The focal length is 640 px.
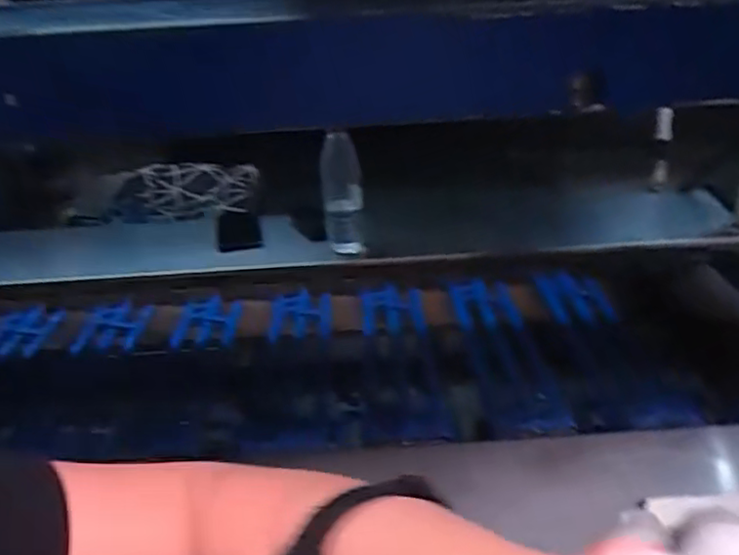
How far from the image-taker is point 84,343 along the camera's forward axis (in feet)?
3.186

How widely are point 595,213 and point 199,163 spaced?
3.286 feet

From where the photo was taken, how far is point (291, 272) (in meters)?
1.048

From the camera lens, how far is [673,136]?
1.469 meters

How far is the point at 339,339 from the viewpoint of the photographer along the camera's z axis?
109.8 centimetres

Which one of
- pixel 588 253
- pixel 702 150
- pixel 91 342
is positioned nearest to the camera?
pixel 91 342

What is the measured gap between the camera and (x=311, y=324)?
1096 mm

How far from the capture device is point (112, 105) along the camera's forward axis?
48.9cm

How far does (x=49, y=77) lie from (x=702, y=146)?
4.619ft

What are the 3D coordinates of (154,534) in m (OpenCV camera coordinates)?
(-0.090, 0.108, 0.270)

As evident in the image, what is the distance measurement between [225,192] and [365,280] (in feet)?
2.478

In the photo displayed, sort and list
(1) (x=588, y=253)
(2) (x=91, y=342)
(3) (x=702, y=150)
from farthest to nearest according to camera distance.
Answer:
(3) (x=702, y=150) → (1) (x=588, y=253) → (2) (x=91, y=342)

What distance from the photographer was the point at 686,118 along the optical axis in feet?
4.672

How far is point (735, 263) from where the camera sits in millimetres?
1118

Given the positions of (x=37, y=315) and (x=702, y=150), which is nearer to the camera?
(x=37, y=315)

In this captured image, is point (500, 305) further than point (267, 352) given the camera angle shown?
No

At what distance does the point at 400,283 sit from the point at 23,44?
2.283ft

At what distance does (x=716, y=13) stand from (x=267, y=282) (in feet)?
2.470

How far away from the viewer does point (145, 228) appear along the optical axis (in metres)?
1.246

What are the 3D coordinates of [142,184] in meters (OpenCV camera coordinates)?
(-0.614, -0.252, 1.745)

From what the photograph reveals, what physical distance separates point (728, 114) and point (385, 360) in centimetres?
92.8

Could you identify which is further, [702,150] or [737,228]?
[702,150]

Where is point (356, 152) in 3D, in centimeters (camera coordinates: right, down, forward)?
(-2.1, -20.7, 106.9)
